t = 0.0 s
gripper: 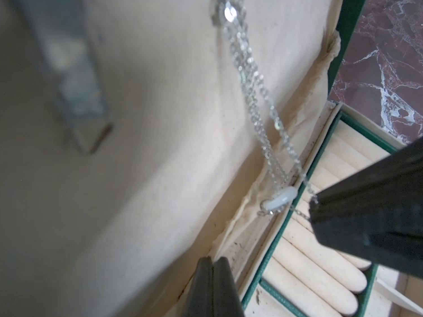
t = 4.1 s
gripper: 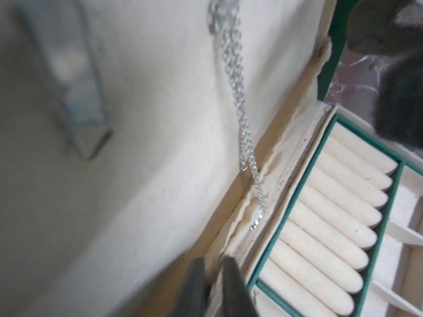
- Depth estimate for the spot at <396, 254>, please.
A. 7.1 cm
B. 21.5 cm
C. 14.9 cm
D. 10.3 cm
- C. 14.9 cm
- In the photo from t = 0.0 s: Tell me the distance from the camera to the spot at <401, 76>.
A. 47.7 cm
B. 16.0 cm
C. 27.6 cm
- C. 27.6 cm
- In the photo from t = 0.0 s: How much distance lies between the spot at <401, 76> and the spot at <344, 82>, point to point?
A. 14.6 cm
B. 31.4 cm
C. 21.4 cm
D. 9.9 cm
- D. 9.9 cm
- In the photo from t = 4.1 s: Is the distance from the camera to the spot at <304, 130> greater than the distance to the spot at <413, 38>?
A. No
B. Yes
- B. Yes
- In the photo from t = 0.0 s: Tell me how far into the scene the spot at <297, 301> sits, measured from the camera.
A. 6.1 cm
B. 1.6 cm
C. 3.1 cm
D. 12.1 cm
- D. 12.1 cm
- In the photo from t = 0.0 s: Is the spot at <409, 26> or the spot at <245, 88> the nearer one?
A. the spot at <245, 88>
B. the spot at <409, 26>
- A. the spot at <245, 88>
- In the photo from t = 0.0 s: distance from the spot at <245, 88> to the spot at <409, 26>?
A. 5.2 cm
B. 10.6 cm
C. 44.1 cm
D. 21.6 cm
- C. 44.1 cm
